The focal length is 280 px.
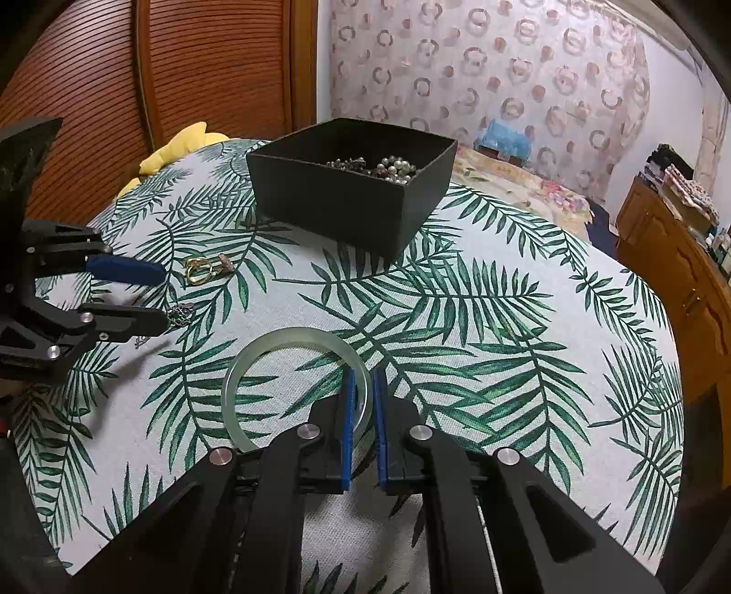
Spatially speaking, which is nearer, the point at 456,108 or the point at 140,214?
the point at 140,214

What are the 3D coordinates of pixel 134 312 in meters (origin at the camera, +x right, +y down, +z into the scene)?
(-0.120, 0.002, 0.111)

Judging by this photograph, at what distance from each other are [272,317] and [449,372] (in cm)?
10.0

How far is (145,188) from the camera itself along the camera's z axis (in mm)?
281

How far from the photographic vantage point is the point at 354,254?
187mm

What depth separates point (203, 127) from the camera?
55.2 centimetres

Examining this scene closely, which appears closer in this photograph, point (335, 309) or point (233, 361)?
point (233, 361)

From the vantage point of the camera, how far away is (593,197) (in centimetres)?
134.8

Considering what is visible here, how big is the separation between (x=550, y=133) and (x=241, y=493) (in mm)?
2129

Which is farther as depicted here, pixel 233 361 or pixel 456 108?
pixel 456 108

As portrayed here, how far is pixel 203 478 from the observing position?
0.179 feet

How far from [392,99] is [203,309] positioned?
2.161 meters

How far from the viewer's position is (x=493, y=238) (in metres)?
0.207

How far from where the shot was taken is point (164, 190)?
0.269 meters

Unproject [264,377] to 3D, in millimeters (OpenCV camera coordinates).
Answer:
(-49, 34, 130)

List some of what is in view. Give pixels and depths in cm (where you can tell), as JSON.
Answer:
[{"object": "black box", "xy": [338, 205], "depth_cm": 17.0}, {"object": "pale jade bangle", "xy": [297, 333]}, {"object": "pendant", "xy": [181, 312], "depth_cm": 15.0}]

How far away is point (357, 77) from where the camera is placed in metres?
1.611

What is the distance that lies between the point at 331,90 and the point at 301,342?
2.429 metres
